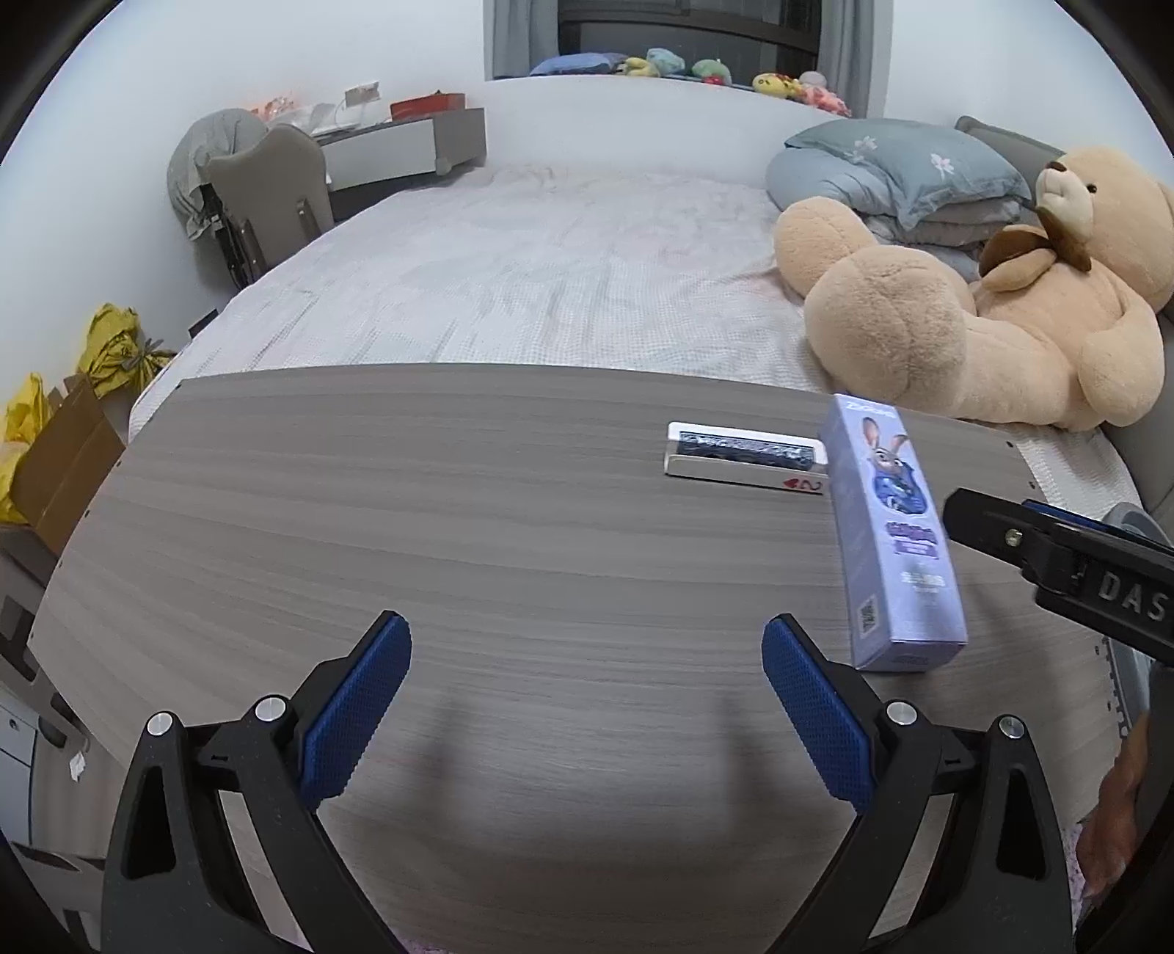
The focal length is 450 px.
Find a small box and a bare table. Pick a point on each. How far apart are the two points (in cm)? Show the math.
Small box: pixel (742, 459), depth ≈ 21.6 cm
Bare table: pixel (441, 529), depth ≈ 20.2 cm
Gap in the image plane ≈ 15.0 cm
Depth gap = 21.6 - 20.2 = 1.4 cm
Straight-line distance = √(gap in the image plane² + depth gap²) = √(15.0² + 1.4²) = 15.1 cm
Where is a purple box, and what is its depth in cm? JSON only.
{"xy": [892, 536], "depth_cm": 16.1}
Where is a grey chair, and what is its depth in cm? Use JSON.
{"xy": [265, 191], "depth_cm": 84.3}
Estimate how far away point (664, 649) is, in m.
0.165
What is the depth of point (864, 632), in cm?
15.3
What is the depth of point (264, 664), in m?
0.150
